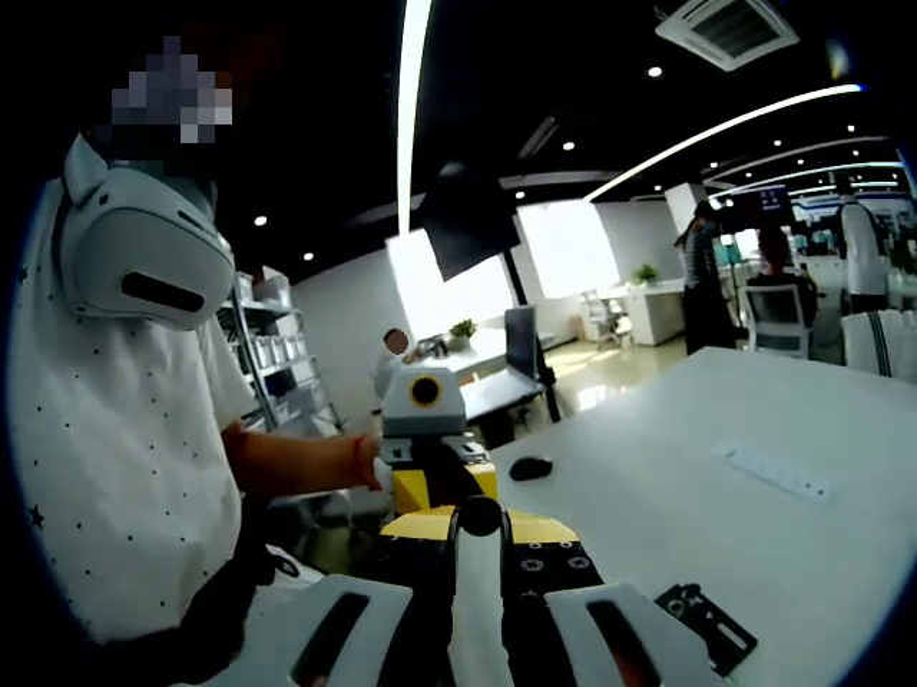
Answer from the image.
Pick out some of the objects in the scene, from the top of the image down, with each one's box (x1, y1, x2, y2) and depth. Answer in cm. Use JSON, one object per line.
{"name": "green potted plant", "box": [633, 263, 659, 285], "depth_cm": 369.7}
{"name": "metal shelf rack", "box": [218, 279, 344, 435], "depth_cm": 153.6}
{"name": "white desk", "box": [600, 279, 685, 346], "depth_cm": 340.9}
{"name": "white chair", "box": [580, 291, 628, 348], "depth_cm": 409.3}
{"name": "black office chair", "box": [463, 306, 550, 448], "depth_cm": 91.4}
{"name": "green potted plant", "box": [448, 319, 476, 351], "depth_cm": 328.1}
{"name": "white desk", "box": [413, 328, 554, 376], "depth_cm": 291.9}
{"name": "black computer mouse", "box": [509, 457, 553, 481], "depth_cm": 65.2}

